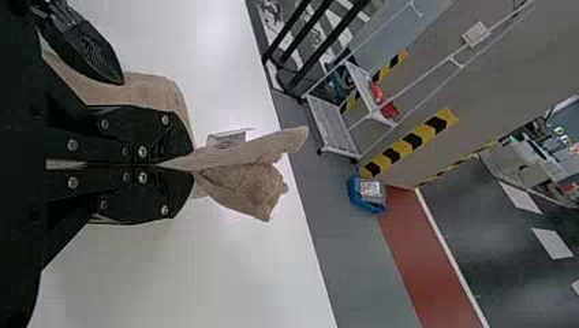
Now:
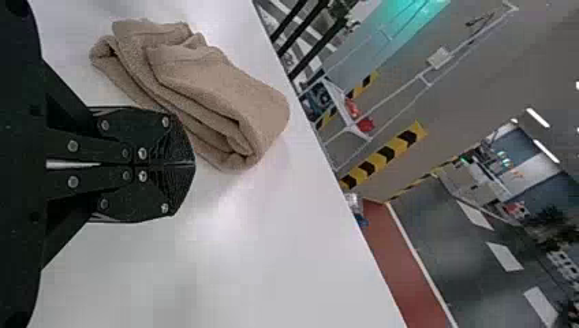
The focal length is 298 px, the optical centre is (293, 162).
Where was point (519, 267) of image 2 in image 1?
[569, 254]
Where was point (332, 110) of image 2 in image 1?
[356, 93]
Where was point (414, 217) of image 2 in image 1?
[446, 203]
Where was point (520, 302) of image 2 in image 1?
[566, 293]
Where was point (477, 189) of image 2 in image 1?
[526, 169]
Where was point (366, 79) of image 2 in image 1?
[394, 60]
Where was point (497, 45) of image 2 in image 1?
[547, 18]
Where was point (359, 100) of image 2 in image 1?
[385, 83]
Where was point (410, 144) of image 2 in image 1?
[438, 131]
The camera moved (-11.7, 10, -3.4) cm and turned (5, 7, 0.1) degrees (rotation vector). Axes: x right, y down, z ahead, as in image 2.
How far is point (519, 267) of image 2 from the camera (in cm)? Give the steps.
Match in image 1: (569, 254)
Lens distortion: small
Without the rotation = (569, 254) rotated by (-5, -7, -0.1) degrees = (515, 272)
Shift in y = 272 - 267 = 5 px, too small to triangulate
Depth: about 632.1 cm
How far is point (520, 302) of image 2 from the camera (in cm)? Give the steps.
Match in image 1: (566, 293)
Lens distortion: small
Without the rotation = (566, 293) rotated by (-5, -7, -0.1) degrees = (515, 310)
Shift in y = 310 - 302 = 8 px, too small to triangulate
Depth: about 453.2 cm
